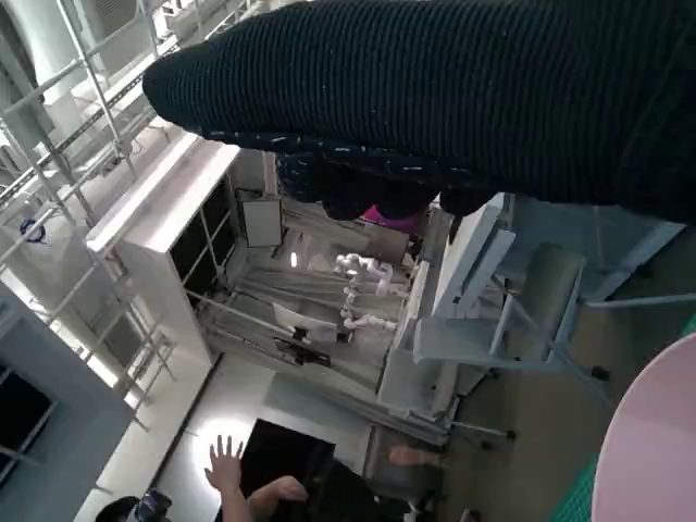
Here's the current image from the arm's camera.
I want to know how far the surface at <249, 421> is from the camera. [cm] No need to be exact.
Roughly 448 cm from the viewpoint.

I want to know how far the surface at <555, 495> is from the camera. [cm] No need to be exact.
Roughly 203 cm from the viewpoint.

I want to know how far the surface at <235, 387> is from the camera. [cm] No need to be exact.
Roughly 465 cm from the viewpoint.

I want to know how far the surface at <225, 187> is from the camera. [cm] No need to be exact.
Roughly 476 cm from the viewpoint.

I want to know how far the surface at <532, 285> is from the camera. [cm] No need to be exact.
Roughly 167 cm from the viewpoint.

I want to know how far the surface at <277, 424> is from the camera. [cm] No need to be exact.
Roughly 432 cm from the viewpoint.

